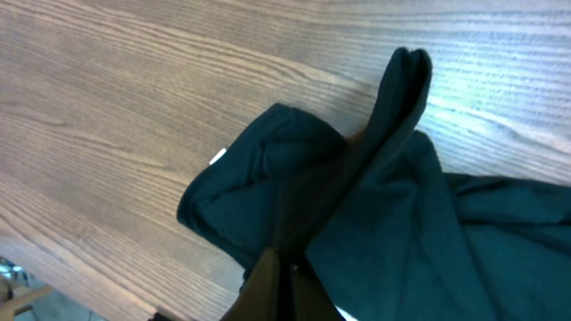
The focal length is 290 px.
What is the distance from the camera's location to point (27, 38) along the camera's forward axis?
406mm

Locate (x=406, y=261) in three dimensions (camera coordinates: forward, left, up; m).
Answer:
(0.281, -0.116, -0.098)

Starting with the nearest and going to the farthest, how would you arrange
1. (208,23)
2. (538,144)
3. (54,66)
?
(538,144)
(208,23)
(54,66)

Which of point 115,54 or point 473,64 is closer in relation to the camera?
point 473,64

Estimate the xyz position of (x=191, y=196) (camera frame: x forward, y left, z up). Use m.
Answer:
(0.343, 0.113, -0.042)

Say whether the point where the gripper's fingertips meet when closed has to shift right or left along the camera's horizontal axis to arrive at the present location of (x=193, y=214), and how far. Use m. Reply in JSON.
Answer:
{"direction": "left", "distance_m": 0.111}

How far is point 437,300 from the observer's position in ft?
0.907

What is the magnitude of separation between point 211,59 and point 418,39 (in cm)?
21.6

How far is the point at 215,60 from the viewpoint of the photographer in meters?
0.326

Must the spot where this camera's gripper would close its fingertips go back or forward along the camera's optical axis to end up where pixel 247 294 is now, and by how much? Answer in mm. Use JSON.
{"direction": "back", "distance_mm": 32}

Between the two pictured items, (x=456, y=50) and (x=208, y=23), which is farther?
(x=208, y=23)

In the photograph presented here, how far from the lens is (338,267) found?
30.1 centimetres

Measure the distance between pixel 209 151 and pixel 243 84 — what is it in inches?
3.45

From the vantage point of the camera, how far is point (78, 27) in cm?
37.8

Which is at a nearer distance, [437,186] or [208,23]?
[437,186]

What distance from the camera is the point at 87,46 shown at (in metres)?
0.377

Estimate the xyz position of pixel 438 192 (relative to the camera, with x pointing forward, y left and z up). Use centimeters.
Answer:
(26.5, -13.9, -2.9)

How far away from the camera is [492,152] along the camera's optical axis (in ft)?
0.849

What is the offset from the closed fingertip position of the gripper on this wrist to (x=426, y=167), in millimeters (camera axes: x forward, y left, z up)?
(174, -131, 28)

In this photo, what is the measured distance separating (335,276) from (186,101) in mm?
260

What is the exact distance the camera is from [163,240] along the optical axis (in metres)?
0.378

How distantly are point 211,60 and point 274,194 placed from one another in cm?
16.7

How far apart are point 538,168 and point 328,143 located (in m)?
0.184

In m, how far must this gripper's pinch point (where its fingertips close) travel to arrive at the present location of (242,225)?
0.241

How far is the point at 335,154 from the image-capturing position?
0.297m

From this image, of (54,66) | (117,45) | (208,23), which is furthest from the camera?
(54,66)

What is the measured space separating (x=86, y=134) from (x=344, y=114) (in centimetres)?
35.0
